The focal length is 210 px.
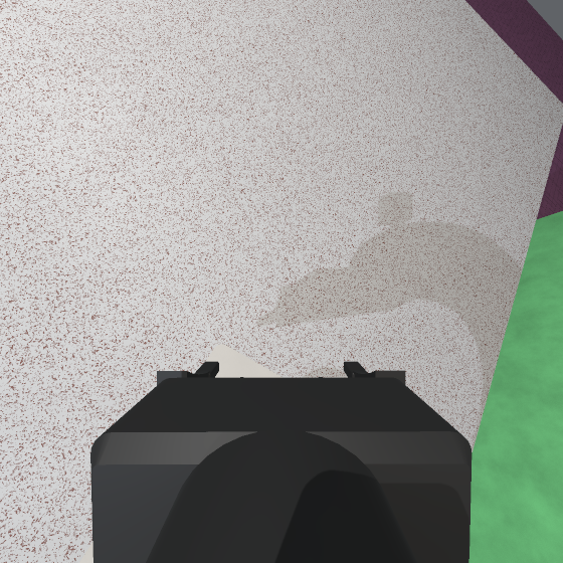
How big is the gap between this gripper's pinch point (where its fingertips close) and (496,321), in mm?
331

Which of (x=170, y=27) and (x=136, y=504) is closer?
(x=136, y=504)

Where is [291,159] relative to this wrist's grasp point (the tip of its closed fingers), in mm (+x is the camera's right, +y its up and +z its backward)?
(12, 203, -109)

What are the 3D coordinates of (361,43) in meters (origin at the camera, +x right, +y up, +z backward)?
(0.125, 0.372, -0.327)

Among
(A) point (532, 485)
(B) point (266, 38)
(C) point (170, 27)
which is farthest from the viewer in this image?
(A) point (532, 485)

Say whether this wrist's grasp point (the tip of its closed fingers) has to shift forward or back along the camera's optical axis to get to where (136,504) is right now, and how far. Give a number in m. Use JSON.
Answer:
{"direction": "back", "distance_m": 0.090}

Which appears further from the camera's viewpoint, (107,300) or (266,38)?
(266,38)

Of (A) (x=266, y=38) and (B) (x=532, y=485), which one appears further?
(B) (x=532, y=485)

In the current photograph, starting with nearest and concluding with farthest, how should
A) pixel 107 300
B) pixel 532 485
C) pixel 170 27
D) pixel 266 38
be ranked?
1. pixel 107 300
2. pixel 170 27
3. pixel 266 38
4. pixel 532 485

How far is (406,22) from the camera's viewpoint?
0.372m

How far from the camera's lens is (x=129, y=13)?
0.755 ft

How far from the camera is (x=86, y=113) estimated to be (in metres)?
0.198

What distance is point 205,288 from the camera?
0.196m

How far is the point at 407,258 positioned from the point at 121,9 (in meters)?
0.432

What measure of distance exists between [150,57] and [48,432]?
1.179 ft

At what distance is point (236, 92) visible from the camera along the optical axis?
0.812 feet

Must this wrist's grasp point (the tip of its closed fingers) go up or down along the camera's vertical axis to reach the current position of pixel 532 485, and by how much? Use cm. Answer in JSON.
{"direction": "down", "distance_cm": 29.5}

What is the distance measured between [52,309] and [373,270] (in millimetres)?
303

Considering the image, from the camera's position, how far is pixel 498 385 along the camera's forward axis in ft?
1.601

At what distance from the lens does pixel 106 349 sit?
0.167m

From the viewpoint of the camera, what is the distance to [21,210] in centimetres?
17.0

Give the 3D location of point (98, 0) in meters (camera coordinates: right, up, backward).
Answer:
(-0.196, 0.300, -0.223)

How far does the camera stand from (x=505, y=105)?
409mm

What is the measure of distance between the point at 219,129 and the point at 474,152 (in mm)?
412

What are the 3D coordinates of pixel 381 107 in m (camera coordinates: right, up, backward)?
(0.149, 0.259, -0.311)

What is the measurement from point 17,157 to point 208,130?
0.537 feet

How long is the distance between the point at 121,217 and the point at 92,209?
2.2cm
